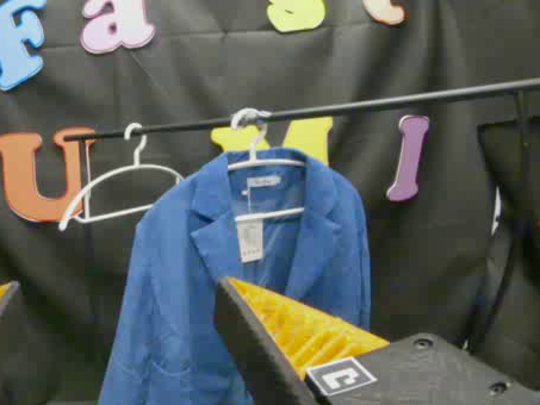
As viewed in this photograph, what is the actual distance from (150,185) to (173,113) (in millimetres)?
226

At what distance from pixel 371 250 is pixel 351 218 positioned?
1.869 feet

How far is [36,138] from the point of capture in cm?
88.3

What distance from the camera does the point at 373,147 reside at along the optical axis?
1.07 meters

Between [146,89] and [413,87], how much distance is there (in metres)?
0.79

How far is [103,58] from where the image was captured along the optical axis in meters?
0.90

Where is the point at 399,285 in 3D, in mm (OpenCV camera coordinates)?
(431, 307, 1150)

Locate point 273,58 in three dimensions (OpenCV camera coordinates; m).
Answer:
(0.028, -0.437, 0.987)

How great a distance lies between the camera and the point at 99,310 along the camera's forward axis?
3.301 feet

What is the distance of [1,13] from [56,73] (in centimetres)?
30.5

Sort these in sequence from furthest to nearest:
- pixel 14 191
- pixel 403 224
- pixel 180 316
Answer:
pixel 403 224 → pixel 14 191 → pixel 180 316

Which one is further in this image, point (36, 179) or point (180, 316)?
point (36, 179)

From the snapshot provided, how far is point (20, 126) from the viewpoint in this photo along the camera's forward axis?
0.87 m

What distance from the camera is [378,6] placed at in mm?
1017

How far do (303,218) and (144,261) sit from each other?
0.25m

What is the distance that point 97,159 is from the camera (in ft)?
3.06

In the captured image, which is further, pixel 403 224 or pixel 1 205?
pixel 403 224

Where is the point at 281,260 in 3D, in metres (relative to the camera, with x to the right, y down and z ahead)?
(0.024, 0.108, 0.635)

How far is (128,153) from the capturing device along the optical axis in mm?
944

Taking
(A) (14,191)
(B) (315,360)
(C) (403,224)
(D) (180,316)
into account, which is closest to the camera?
(B) (315,360)

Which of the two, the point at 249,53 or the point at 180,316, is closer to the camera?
the point at 180,316

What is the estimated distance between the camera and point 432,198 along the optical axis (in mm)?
1101

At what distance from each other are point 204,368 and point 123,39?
939mm
